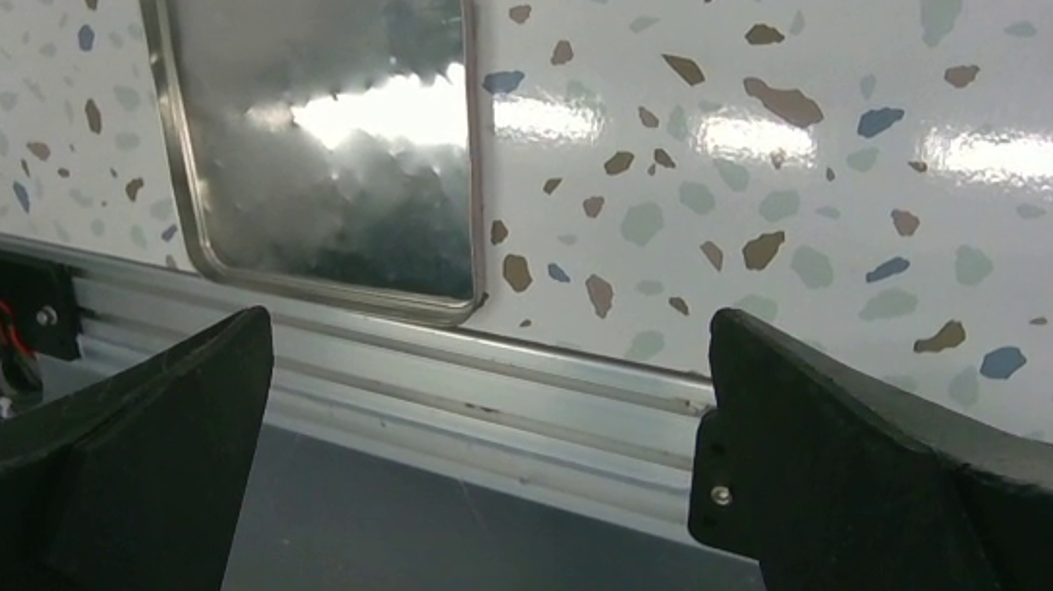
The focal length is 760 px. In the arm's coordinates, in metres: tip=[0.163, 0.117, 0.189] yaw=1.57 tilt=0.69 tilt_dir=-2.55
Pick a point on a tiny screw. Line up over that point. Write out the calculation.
Tiny screw: at (715, 497)
Where the gripper would land: (684, 148)
Gap right in the image ~ 0.027 m
Gap up in the image ~ -0.157 m
Image right, in the arm's axes = (cos(yaw), sin(yaw)) = (cos(1.57), sin(1.57)) = (0.001, 1.000)
Image up, in the arm's axes = (-sin(yaw), cos(yaw)) = (-1.000, 0.001)
Move = gap right * image right + gap up * image up = 0.027 * (0.001, 1.000) + (-0.157) * (-1.000, 0.001) = (0.157, 0.027) m
New position = tip + move = (0.163, 0.117) + (0.157, 0.027) = (0.320, 0.144) m
Length of the move = sqrt(0.157**2 + 0.027**2) = 0.159 m
Lined up before the move (within 0.02 m)? 0.159 >= 0.02, so no
